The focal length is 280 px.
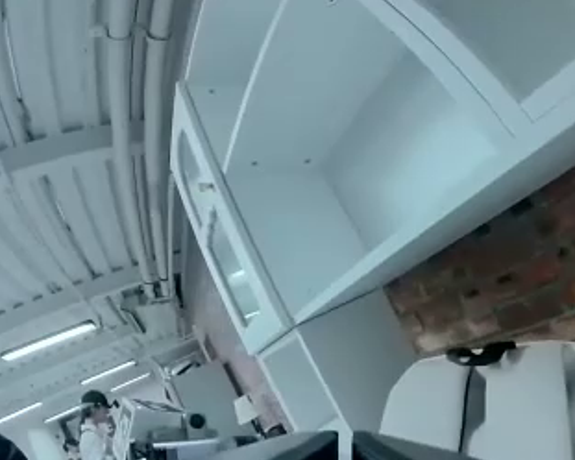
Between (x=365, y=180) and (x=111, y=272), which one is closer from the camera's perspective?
(x=365, y=180)

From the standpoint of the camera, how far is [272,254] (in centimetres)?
51.1

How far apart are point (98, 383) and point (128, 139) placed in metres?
3.66

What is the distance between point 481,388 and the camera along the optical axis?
0.19m

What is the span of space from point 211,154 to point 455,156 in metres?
0.46

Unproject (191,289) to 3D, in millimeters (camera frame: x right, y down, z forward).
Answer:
(-1075, 619, 3062)

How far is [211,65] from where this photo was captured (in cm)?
67.5

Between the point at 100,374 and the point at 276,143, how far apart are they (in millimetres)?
4362

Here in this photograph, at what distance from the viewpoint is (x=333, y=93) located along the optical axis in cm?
48.6

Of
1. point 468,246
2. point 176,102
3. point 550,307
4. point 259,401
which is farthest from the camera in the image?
point 259,401

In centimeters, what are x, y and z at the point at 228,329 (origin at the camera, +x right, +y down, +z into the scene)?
(-48.5, 76.3, 212.1)

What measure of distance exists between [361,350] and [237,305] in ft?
1.08

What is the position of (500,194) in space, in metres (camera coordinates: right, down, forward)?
(0.189, -0.041, 0.213)

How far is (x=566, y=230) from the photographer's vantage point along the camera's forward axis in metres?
0.30

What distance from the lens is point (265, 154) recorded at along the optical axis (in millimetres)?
563

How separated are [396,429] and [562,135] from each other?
0.31m

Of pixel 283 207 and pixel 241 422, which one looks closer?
pixel 283 207

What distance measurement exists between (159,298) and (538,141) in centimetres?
365.4

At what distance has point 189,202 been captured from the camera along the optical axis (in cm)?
81.0

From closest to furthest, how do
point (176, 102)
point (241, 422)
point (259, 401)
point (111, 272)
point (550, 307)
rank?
point (550, 307) < point (176, 102) < point (241, 422) < point (259, 401) < point (111, 272)

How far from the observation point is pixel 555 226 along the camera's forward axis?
31.5 cm

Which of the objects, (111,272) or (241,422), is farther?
(111,272)

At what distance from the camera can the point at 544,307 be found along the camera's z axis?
332mm
